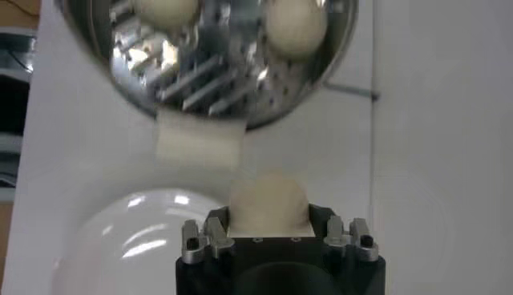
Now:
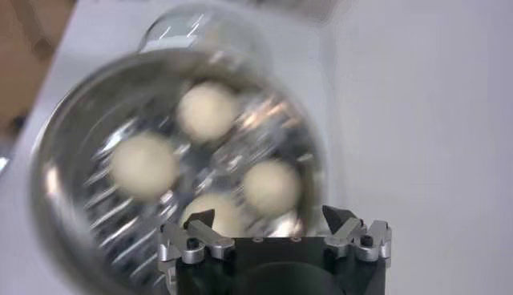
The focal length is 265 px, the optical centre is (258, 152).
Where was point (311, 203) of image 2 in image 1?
[340, 31]
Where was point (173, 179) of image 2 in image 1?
[197, 5]
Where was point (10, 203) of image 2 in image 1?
[49, 52]
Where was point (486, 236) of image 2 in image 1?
out of view
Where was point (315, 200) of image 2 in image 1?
[345, 26]
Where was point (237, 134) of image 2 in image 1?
out of view
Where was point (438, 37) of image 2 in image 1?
out of view
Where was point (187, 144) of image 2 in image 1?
out of view
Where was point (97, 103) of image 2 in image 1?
out of view
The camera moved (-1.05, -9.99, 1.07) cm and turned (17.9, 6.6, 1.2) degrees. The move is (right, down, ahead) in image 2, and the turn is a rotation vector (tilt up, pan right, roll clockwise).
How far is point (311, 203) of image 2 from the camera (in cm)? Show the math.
Match in image 1: (340, 31)
Lens distortion: small
With the camera's turn undone = (340, 31) rotated by (-17.9, -6.6, -1.2) degrees = (301, 122)
Shift in y = 122 - 203 = -81 px
Pixels from centre = 122 - 152 = -30 px
Depth = (focal length * move down - pixels from centre * move ahead) / shift = (265 * (-9.99) - (-30) * 1.07) / (-81) = (-2647.35 - (-32.1)) / (-81) = -2615.25 / (-81) = 32.3 cm
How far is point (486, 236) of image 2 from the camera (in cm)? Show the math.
Match in image 1: out of view, so can't triangulate
Estimated depth: about 29.3 cm
